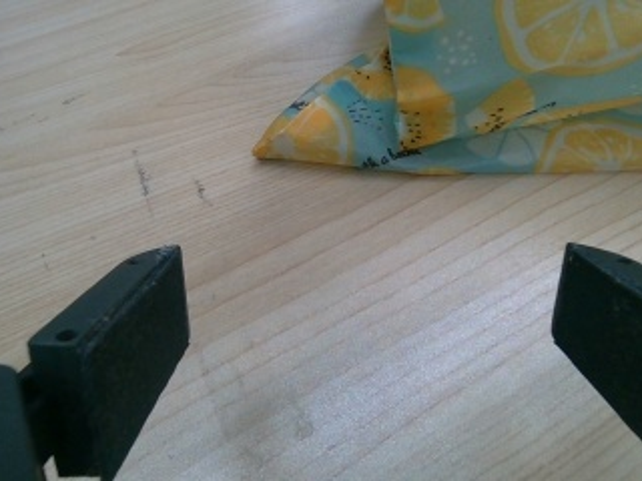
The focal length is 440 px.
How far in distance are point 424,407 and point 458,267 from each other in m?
0.05

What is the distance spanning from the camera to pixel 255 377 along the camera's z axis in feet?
0.45

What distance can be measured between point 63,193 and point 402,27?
0.15m

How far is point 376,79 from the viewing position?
177mm

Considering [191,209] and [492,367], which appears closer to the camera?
[492,367]

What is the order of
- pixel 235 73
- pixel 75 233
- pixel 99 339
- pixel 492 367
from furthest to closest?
1. pixel 235 73
2. pixel 75 233
3. pixel 492 367
4. pixel 99 339

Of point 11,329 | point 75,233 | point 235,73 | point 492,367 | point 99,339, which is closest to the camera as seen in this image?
point 99,339

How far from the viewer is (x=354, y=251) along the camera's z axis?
159 millimetres

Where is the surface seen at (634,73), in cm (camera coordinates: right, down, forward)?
(10.9, -5.8, 14.9)

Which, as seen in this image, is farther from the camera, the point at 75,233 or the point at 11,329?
the point at 75,233

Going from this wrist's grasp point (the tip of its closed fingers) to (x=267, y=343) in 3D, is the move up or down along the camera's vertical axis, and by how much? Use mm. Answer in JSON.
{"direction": "down", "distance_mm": 26}

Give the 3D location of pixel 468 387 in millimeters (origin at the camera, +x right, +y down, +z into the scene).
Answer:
(44, 44, 129)

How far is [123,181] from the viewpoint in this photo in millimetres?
188

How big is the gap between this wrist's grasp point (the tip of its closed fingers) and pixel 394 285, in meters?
0.04

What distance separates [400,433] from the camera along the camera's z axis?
0.12m

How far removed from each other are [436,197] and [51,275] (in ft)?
0.49

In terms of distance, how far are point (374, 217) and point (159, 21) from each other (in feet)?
0.63

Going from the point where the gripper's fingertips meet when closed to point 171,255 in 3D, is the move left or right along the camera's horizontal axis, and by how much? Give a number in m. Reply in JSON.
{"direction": "left", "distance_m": 0.041}

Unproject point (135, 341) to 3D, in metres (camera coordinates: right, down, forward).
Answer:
(-0.031, 0.017, 0.073)

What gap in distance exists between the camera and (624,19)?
142 mm

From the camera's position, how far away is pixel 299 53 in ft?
0.75

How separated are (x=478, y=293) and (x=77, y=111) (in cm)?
20.6

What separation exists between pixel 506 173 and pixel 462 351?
0.256 feet

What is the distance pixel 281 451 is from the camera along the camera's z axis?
124mm

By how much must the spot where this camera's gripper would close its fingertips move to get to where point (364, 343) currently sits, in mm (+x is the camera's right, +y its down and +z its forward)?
(4, 26, 26)

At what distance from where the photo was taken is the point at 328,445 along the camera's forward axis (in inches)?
4.88

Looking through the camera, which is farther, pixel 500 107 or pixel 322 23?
pixel 322 23
